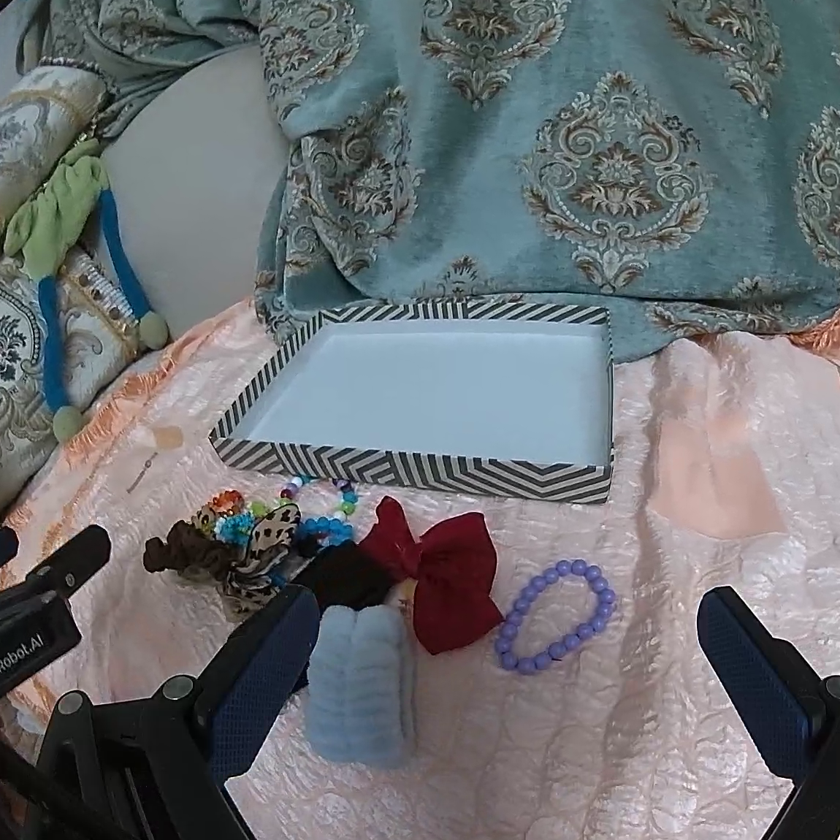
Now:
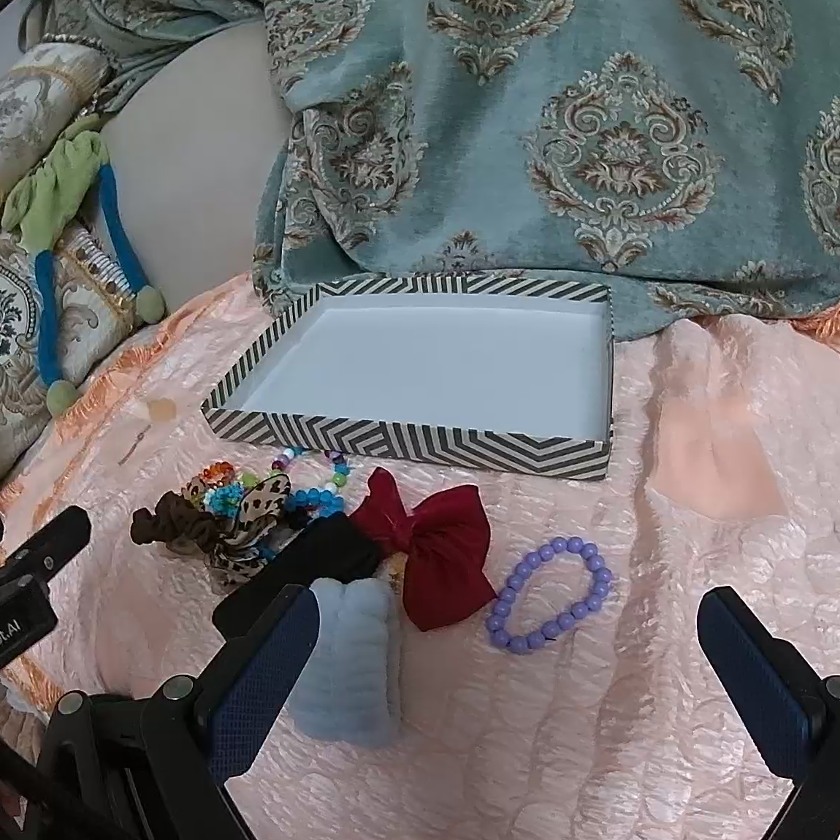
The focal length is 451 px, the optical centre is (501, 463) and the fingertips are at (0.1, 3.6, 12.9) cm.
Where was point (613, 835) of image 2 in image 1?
out of view
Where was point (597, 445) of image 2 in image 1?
[599, 470]
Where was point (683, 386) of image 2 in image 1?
[681, 407]
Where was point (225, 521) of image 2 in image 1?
[236, 550]
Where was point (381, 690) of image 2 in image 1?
[394, 713]
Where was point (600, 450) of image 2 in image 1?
[601, 474]
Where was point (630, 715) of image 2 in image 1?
[635, 731]
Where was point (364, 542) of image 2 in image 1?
[374, 569]
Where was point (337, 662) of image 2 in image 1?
[349, 686]
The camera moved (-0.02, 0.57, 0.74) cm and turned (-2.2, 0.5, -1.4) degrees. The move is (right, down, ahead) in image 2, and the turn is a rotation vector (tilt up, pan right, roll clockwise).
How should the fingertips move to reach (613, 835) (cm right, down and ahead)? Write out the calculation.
Same point in image 1: out of view, so can't triangulate
Depth ≈ 14.4 cm
Right of the camera ≈ 4.9 cm
Down from the camera ≈ 16.5 cm
From the fingertips = (right, down, depth) - fingertips = (4.9, 16.5, 14.4) - (0.1, 3.6, 12.9) = (4.8, 12.9, 1.5) cm
Between the fingers? no
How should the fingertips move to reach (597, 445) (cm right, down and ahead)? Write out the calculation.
Same point in image 1: (599, 470)
Lens distortion: small
With the camera's turn undone = (599, 470) rotated by (2.2, -0.5, 1.4) degrees = (595, 455)
Disparity in y = 455 - 445 = 10 px
Pixels from centre = 455 - 463 = -8 px
Depth = (focal length * move down - pixels from centre * move ahead) / disparity = (451 * 0.57 - (-8) * 0.74) / 10 = (257.07 - (-5.92)) / 10 = 262.99 / 10 = 26.3 cm
Right of the camera = (x - centre x) * depth / focal length = (597 - 501) * 26.3 / 451 = 5.6 cm
Down from the camera = (y - centre y) * depth / focal length = (445 - 463) * 26.3 / 451 = -1.0 cm
From the fingertips = (right, down, depth) - fingertips = (5.6, -1.0, 26.3) - (0.1, 3.6, 12.9) = (5.5, -4.6, 13.4) cm
Between the fingers? no
